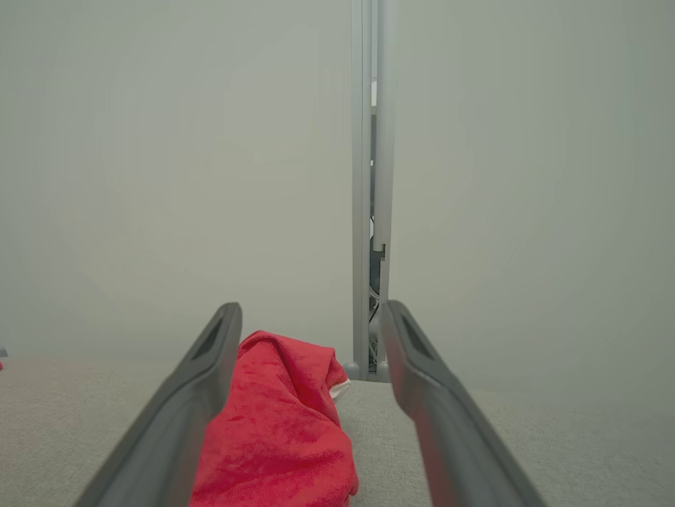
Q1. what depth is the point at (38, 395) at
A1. 389 mm

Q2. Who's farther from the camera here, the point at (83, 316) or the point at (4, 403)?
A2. The point at (83, 316)

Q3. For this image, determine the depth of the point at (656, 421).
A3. 364 mm

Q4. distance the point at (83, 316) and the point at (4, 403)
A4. 434 mm

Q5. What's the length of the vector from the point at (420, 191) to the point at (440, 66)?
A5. 209 mm

